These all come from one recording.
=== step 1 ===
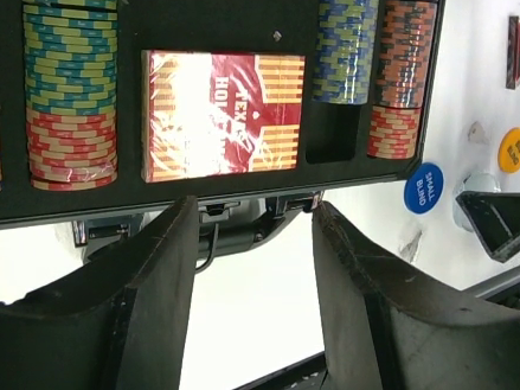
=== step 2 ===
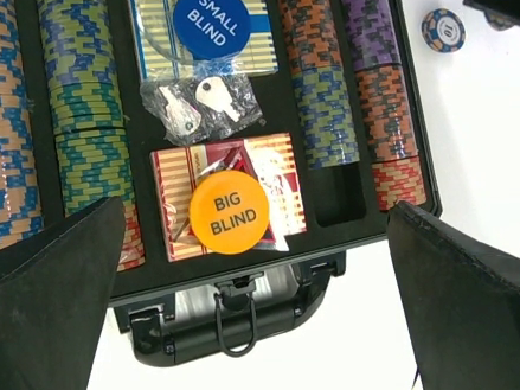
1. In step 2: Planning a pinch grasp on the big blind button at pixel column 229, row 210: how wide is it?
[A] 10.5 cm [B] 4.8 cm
B
